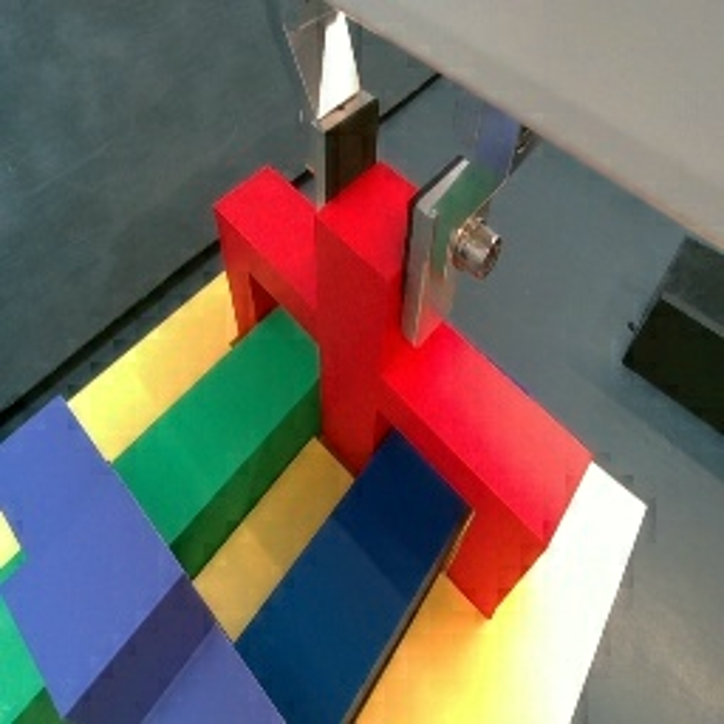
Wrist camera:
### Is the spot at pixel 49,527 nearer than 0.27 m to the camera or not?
Yes

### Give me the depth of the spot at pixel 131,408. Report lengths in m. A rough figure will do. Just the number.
0.21

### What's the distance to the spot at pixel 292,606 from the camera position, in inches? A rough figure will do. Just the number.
6

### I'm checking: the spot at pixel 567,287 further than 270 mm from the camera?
Yes

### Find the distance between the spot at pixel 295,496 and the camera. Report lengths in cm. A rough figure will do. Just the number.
19

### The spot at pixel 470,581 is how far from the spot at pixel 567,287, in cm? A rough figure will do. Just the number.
24

